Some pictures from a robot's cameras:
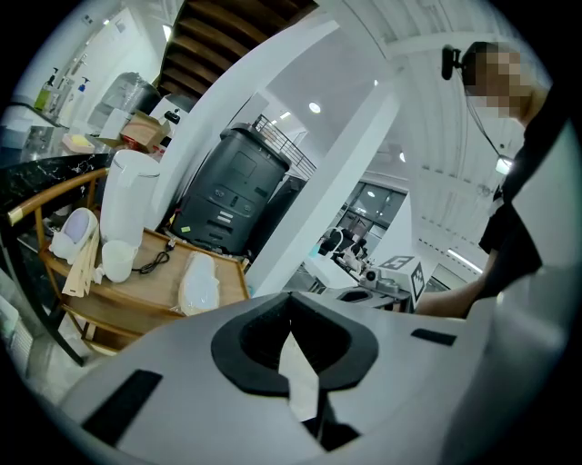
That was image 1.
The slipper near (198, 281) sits 346 mm from the camera.
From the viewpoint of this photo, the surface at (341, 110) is 3498 mm away.
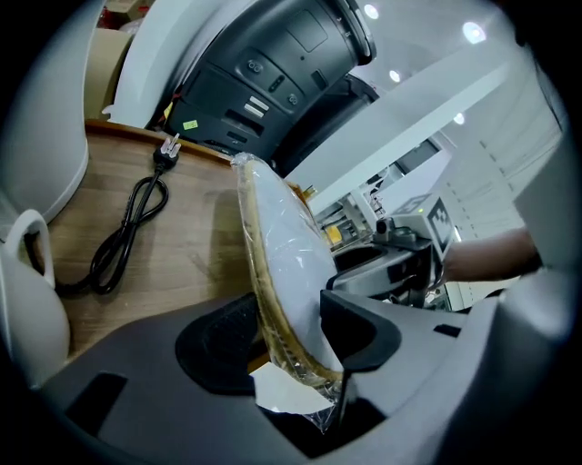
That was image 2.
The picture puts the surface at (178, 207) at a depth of 134 mm.
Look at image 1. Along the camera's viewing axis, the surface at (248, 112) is 1570 mm out.
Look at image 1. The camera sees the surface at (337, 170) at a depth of 830 mm.
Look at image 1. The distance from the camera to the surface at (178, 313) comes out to 241 mm.
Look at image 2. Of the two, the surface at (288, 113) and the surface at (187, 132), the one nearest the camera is the surface at (187, 132).
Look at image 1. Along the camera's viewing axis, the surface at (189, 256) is 440 mm out.
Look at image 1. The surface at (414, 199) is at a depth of 2328 mm.
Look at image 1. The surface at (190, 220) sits 819 mm from the camera.
